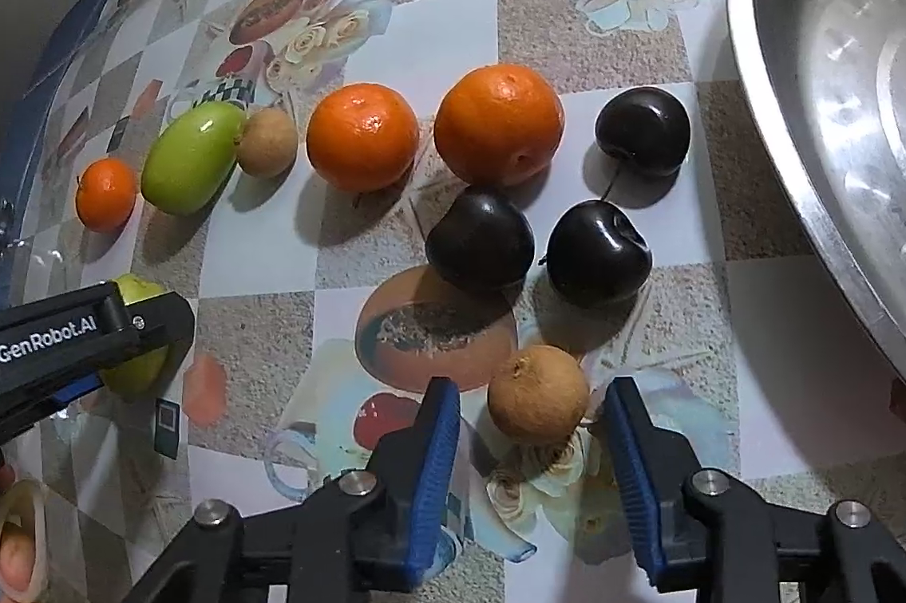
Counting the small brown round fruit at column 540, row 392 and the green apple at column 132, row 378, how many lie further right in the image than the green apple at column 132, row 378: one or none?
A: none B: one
B
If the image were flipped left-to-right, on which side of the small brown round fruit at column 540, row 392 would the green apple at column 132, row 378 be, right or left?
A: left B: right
B
